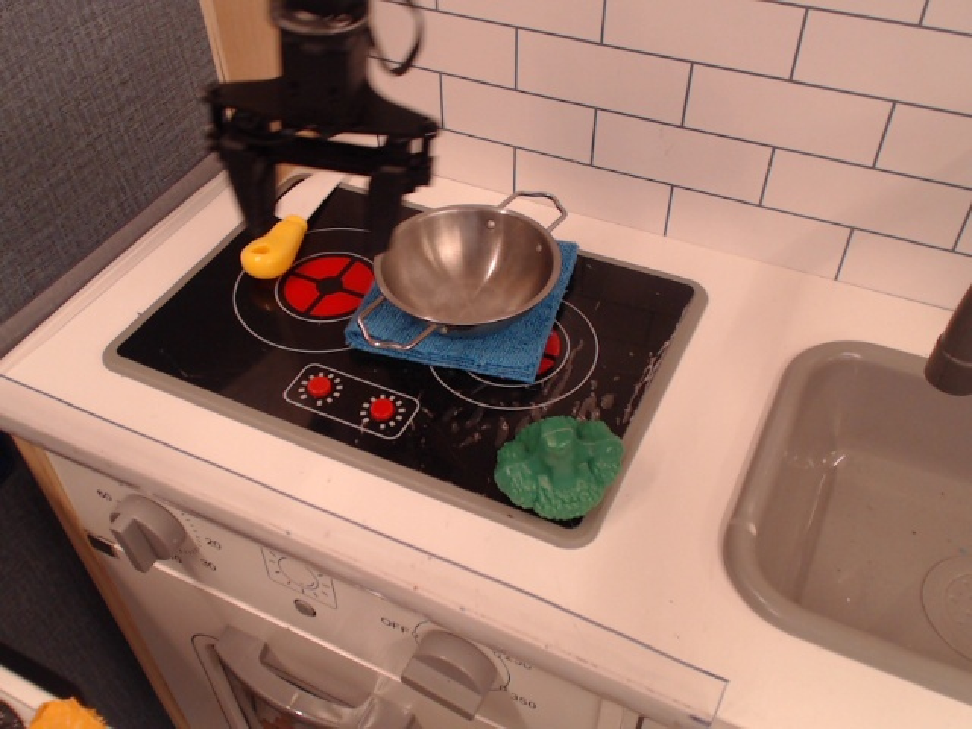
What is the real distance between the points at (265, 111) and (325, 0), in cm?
6.1
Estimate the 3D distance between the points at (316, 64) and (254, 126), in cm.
5.2
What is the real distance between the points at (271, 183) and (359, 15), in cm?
10.1
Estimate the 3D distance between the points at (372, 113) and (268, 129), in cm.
5.1
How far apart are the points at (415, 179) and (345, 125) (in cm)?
4.0
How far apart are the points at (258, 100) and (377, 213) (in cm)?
6.9
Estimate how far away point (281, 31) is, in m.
0.354
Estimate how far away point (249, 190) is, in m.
0.414
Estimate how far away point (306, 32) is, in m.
0.350
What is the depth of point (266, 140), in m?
0.406
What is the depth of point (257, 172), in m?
0.407
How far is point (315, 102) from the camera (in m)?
0.381
